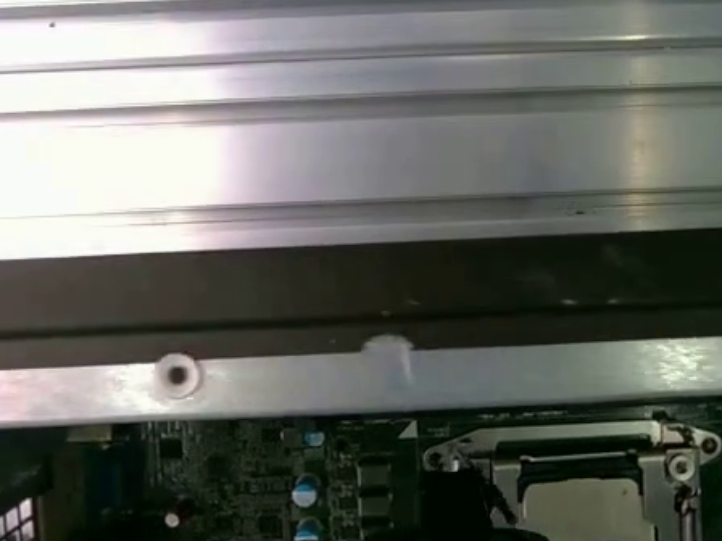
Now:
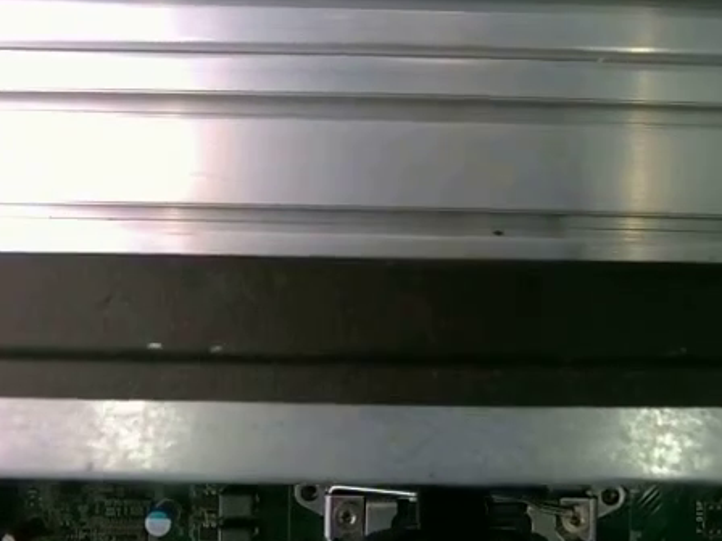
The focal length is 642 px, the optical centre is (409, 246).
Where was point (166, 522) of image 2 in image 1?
[311, 494]
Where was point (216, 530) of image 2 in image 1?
[355, 499]
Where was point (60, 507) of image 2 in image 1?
[208, 487]
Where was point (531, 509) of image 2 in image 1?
[641, 461]
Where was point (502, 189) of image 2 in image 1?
[583, 171]
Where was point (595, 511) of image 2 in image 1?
[697, 460]
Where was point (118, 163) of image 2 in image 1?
[225, 167]
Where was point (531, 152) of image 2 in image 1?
[608, 135]
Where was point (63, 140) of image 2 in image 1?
[173, 149]
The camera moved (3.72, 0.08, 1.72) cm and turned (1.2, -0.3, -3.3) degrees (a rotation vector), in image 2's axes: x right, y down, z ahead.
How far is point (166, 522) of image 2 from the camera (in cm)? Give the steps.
Same point in image 1: (311, 494)
Lens distortion: small
Corrected for the turn = (311, 494) rotated by (-1.2, 0.3, 3.3) degrees = (299, 503)
Parallax in x = 299 - 166 = 133 px
Pixels from centre = 299 - 409 = -110 px
Depth = (focal length * move right - pixels from centre * move ahead) / parallax = (642 * 3.72 - (-110) * 1.72) / 133 = (2388.24 - (-189.2)) / 133 = 2577.44 / 133 = 19.4 cm
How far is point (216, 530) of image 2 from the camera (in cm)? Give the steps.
Same point in image 1: (355, 499)
Lens distortion: small
Corrected for the turn = (355, 499) rotated by (-1.2, 0.3, 3.3) degrees = (343, 511)
Parallax in x = 343 - 216 = 127 px
Pixels from centre = 343 - 409 = -66 px
Depth = (focal length * move right - pixels from centre * move ahead) / parallax = (642 * 3.72 - (-66) * 1.72) / 127 = (2388.24 - (-113.52)) / 127 = 2501.76 / 127 = 19.7 cm
